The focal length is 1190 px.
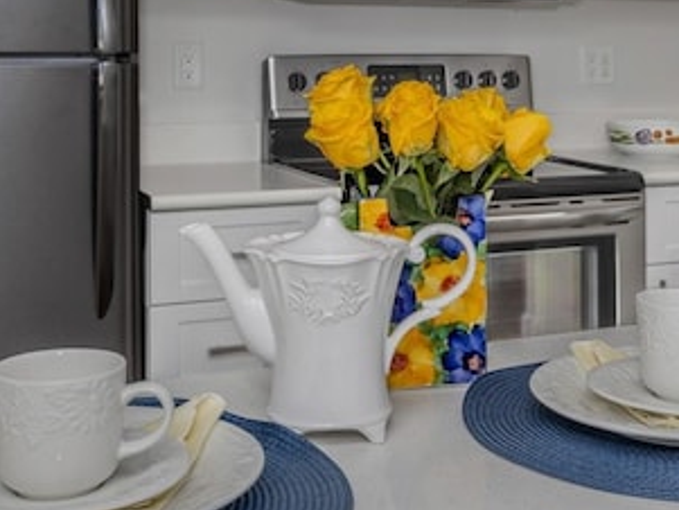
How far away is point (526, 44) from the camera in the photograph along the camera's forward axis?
322cm

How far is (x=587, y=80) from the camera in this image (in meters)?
3.30

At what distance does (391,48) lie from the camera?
10.1ft

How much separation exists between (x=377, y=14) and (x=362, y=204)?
212cm

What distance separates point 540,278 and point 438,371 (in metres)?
1.52

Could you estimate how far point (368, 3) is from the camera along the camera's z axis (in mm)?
3037

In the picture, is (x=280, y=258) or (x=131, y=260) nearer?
(x=280, y=258)

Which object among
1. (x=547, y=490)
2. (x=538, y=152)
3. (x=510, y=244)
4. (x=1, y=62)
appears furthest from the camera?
(x=510, y=244)

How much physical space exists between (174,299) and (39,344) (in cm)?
31

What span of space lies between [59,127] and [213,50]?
87 centimetres

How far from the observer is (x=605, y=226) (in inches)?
103

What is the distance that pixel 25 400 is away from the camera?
2.38 feet

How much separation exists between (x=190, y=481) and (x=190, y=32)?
7.28 feet

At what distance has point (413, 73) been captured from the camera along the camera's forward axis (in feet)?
9.97

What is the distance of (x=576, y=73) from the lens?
3.29m

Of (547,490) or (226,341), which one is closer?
(547,490)

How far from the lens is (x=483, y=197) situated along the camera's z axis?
3.46 feet

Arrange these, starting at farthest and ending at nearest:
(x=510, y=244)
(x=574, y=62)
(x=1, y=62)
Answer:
(x=574, y=62)
(x=510, y=244)
(x=1, y=62)

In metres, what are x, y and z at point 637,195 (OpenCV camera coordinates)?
(0.67, -0.13, 2.65)

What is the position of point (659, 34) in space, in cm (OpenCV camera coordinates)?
(93, -64, 339)

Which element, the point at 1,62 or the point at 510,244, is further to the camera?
the point at 510,244

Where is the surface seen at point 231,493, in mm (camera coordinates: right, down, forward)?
(-67, 148, 765)

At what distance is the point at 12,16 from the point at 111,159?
30 cm
